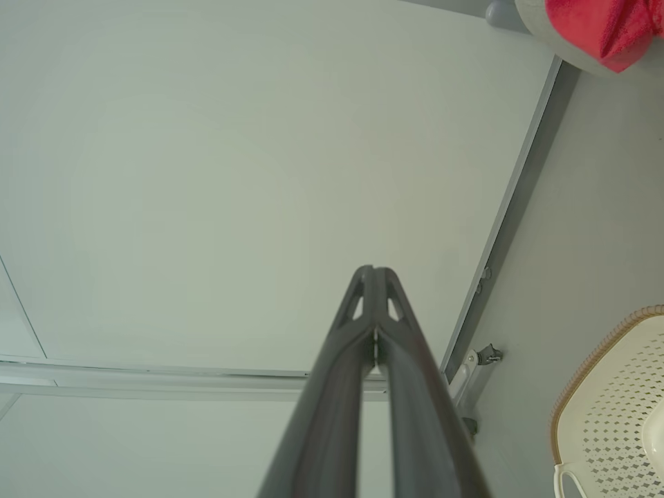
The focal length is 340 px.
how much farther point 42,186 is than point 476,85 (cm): 13.0
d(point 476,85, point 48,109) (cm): 83.8
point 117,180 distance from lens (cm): 76.1
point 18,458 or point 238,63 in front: point 238,63
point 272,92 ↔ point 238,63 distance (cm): 7.5
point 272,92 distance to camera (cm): 66.6
